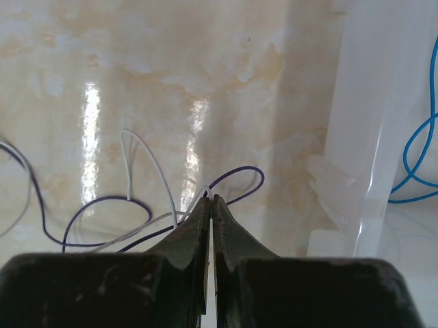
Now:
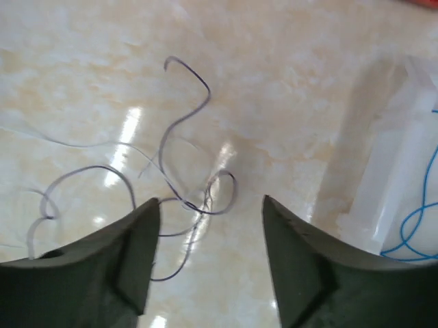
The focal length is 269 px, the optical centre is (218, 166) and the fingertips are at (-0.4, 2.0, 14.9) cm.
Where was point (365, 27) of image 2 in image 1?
out of view
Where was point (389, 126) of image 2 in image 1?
out of view
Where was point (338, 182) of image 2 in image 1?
[300, 107]
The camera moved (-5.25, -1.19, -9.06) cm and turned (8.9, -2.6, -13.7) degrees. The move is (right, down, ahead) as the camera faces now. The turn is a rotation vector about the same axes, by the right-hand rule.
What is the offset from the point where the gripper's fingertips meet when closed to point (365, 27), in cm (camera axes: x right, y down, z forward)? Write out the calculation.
Match in image 1: out of view, so can't triangulate
Depth ≈ 24.2 cm
Right of the camera ≈ 13.3 cm
Down from the camera ≈ -12.7 cm
Offset = (right, down, depth) - fingertips = (13.3, -12.7, 24.2) - (-0.4, 2.0, 14.9) = (13.7, -14.7, 9.3) cm
Between the fingers? no
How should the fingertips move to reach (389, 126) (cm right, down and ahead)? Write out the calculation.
Match in image 1: out of view, so can't triangulate
Depth ≈ 20.8 cm
Right of the camera = (x - centre x) · depth / focal length = (389 - 218) · 20.8 / 269 = 13.2 cm
Down from the camera = (y - centre y) · depth / focal length = (126 - 166) · 20.8 / 269 = -3.1 cm
Offset = (right, down, depth) - fingertips = (13.2, -3.1, 20.8) - (-0.4, 2.0, 14.9) = (13.6, -5.1, 5.9) cm
Between the fingers? no
